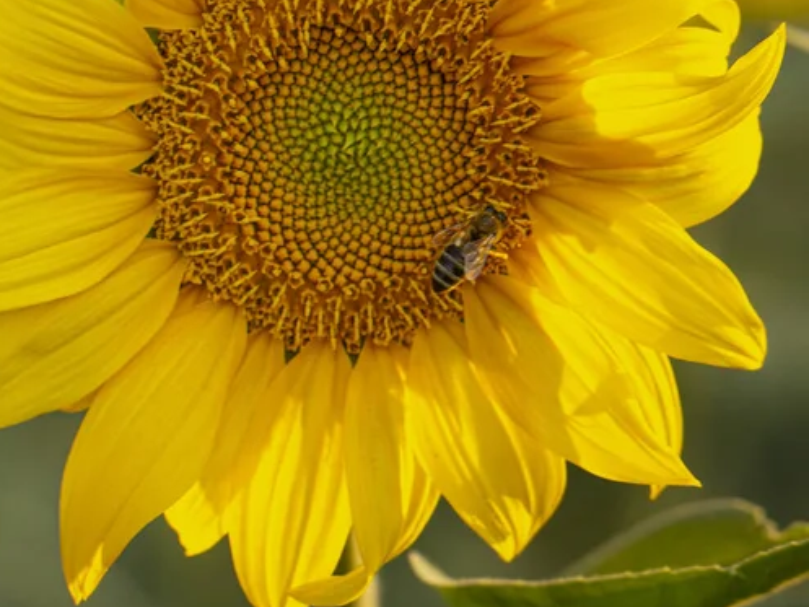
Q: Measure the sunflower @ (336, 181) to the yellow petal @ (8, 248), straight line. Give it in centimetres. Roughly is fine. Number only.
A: 5
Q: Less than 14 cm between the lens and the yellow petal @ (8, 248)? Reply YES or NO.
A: NO.
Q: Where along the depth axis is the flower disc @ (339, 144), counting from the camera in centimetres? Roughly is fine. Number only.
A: 35
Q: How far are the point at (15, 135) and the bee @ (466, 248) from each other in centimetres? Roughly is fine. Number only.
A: 7
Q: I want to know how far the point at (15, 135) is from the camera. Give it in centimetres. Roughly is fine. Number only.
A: 34
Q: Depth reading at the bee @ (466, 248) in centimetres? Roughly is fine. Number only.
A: 34
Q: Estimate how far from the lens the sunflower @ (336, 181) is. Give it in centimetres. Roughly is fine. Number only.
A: 36
